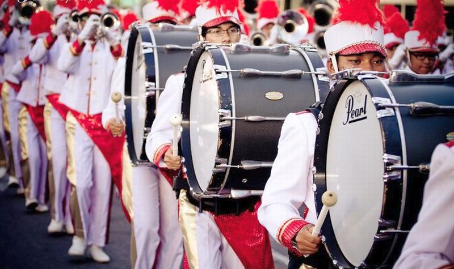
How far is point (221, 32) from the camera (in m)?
8.18
